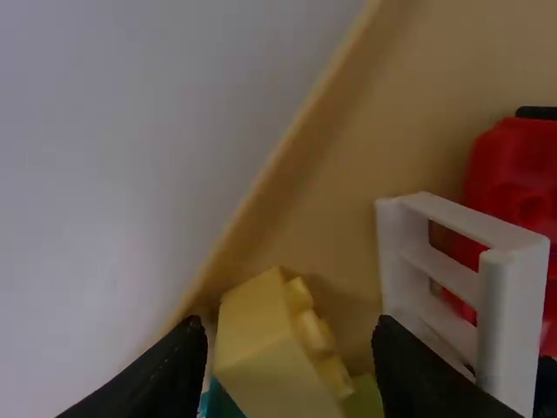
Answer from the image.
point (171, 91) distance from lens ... 0.08 m
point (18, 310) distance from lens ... 0.10 m
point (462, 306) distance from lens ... 0.08 m
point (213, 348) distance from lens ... 0.10 m
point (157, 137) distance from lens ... 0.09 m
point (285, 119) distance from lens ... 0.09 m
